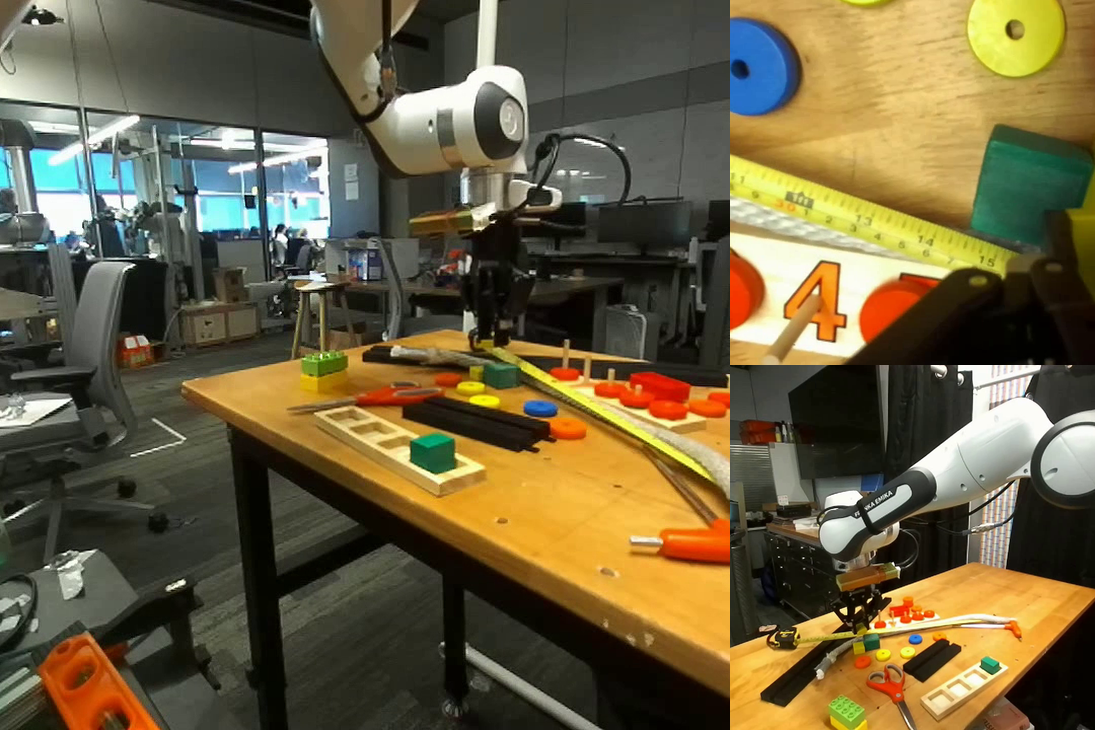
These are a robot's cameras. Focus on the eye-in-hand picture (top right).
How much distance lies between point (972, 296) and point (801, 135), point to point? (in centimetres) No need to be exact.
14 centimetres
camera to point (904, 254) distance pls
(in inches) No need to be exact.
9 inches
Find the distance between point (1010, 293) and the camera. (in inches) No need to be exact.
5 inches
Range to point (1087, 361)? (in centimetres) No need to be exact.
8 centimetres
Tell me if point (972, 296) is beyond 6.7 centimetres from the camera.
yes
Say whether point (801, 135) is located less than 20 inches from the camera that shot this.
yes
